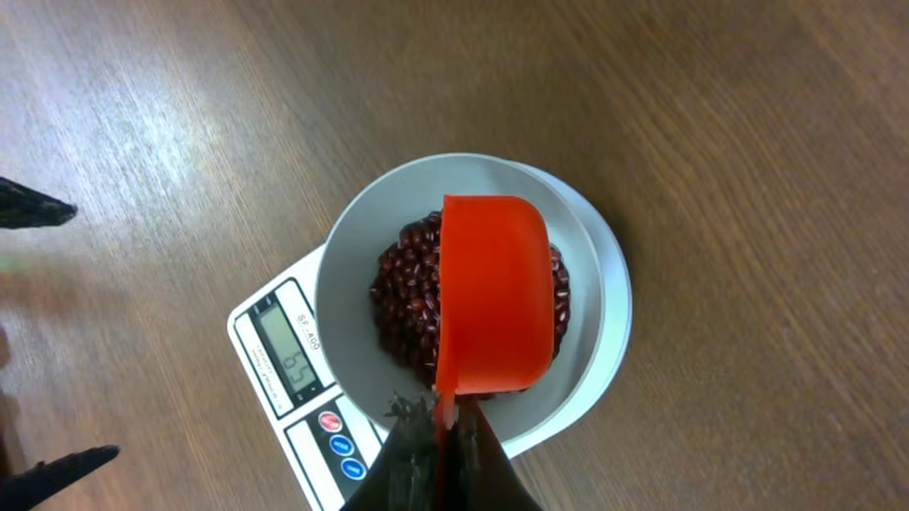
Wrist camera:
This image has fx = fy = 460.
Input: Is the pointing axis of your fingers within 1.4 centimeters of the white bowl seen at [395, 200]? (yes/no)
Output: No.
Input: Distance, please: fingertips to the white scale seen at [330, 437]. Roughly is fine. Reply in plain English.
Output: 19 centimeters.
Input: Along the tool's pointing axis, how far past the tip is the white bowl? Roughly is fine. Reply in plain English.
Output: 13 centimeters in the pointing direction.
